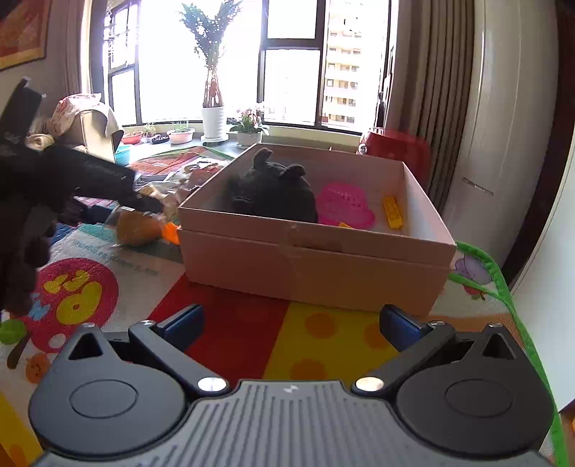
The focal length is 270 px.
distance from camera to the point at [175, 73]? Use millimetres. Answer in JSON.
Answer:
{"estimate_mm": 2662}
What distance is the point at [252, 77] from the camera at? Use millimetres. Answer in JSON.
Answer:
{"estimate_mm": 2559}
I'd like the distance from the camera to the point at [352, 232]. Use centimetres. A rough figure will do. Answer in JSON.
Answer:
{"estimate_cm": 16}
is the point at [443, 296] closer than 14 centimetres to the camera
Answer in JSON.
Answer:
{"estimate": false}
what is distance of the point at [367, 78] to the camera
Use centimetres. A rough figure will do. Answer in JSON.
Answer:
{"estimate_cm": 231}
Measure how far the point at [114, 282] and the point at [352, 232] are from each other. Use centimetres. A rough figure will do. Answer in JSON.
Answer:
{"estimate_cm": 20}
